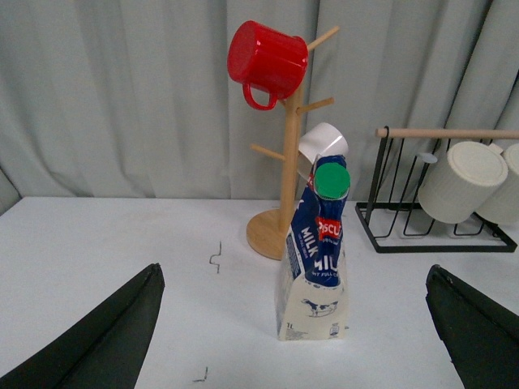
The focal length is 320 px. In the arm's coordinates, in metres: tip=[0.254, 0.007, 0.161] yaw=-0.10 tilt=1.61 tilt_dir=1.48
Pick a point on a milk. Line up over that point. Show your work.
Milk: pixel (316, 259)
Where the gripper would land: below the image
Error right in the image ≈ 0.040 m
Error up in the image ≈ 0.127 m
Image right, in the arm's axes = (cos(yaw), sin(yaw)) = (cos(-0.10), sin(-0.10)) = (0.995, -0.100)
Image up, in the arm's axes = (-sin(yaw), cos(yaw)) = (0.100, 0.995)
Move = error right × image right + error up × image up = 0.040 × (0.995, -0.100) + 0.127 × (0.100, 0.995) = (0.053, 0.122) m
New position = tip + move = (0.254, 0.007) + (0.053, 0.122) = (0.307, 0.129) m
Distance to move = √(0.053² + 0.122²) = 0.133 m
Already lined up (within 0.02 m)? 0.133 ≥ 0.02, so no
